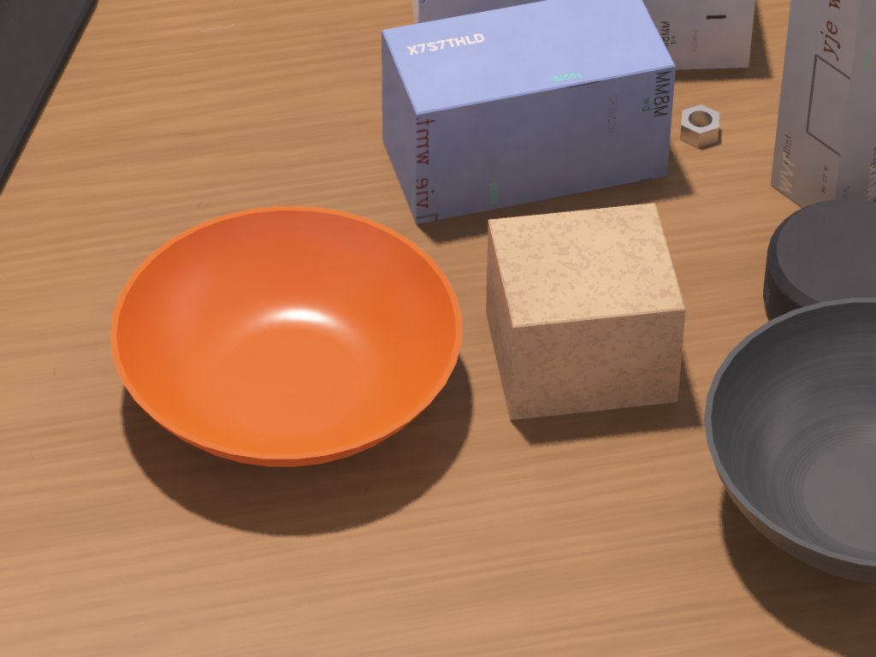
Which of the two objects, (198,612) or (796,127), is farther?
(796,127)

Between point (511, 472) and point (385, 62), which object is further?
point (385, 62)

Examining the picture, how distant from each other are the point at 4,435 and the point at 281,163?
22.4cm

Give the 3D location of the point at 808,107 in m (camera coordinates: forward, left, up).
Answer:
(1.576, -0.181, 0.108)

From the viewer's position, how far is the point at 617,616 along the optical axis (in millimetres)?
1439

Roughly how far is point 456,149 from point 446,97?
3.0cm

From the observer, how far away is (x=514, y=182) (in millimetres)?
1610

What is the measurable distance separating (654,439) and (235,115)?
305mm

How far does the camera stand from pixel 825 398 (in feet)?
4.963

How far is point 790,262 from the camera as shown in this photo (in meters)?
1.546

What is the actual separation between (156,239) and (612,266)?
0.802 ft

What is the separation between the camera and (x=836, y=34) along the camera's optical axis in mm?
1531

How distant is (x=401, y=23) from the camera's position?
5.640ft

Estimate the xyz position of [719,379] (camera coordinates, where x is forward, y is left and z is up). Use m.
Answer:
(1.470, -0.129, -0.023)

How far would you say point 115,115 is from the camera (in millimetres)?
1667

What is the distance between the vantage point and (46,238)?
1604 mm
